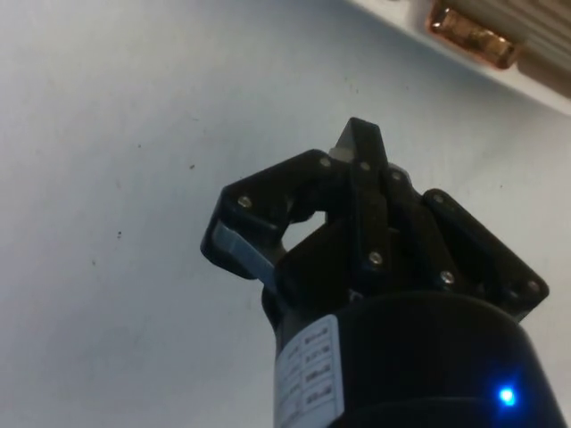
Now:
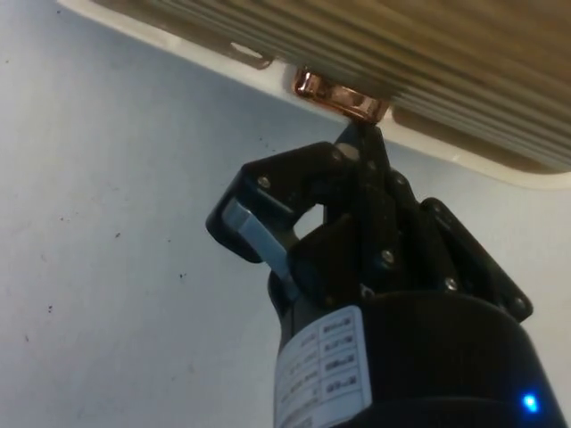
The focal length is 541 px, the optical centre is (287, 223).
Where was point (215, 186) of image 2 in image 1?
[293, 126]
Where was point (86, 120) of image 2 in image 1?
[174, 46]
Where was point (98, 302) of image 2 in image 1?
[166, 233]
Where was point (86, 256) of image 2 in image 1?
[159, 186]
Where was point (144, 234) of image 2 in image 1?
[218, 168]
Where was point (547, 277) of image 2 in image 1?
out of view
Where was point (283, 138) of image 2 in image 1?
[369, 80]
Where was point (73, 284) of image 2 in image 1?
[144, 213]
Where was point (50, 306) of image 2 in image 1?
[119, 232]
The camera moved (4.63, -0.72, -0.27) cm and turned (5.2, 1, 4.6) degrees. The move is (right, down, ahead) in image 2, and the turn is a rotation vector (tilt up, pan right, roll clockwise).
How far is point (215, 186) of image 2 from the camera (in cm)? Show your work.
Same point in image 1: (293, 126)
Lens distortion: small
Without the rotation = (293, 126) rotated by (-5.2, -1, -4.6) degrees = (278, 176)
Shift in x = 278 − 215 = 63 px
Pixels from centre = 278 − 287 = -9 px
Depth = (focal length × move right − pixels from centre × move ahead) / shift = (541 × 4.63 − (-9) × (-0.27)) / 63 = (2504.83 − 2.43) / 63 = 2502.4 / 63 = 39.7 cm
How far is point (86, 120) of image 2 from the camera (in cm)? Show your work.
Same point in image 1: (174, 46)
Lens distortion: small
Without the rotation = (174, 46) rotated by (-5.2, -1, -4.6) degrees = (155, 108)
Shift in x = 155 − 86 = 69 px
Pixels from centre = 155 − 287 = -132 px
Depth = (focal length × move right − pixels from centre × move ahead) / shift = (541 × 4.63 − (-132) × (-0.27)) / 69 = (2504.83 − 35.64) / 69 = 2469.19 / 69 = 35.8 cm
